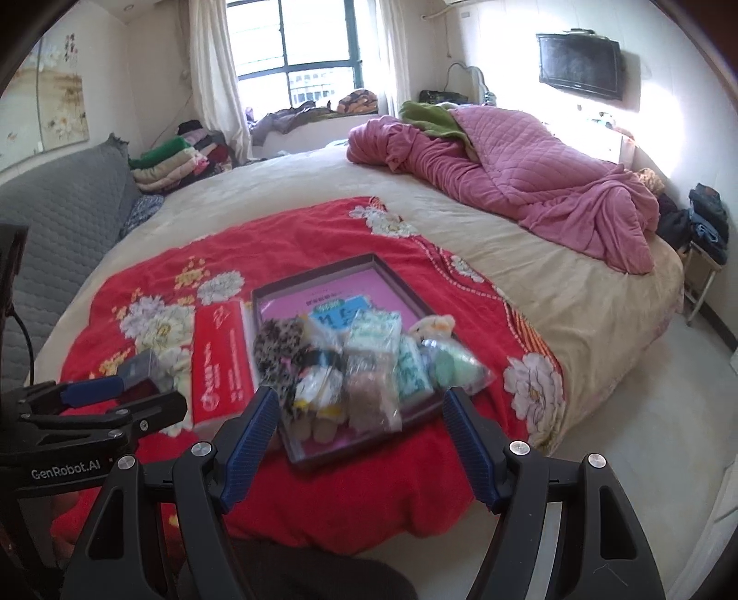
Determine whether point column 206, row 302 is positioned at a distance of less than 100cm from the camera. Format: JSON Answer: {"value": true}
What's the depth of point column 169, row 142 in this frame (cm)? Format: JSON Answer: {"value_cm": 132.7}
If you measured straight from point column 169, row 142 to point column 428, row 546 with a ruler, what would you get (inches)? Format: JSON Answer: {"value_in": 95.1}
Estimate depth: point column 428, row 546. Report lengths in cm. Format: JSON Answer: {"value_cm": 51.5}
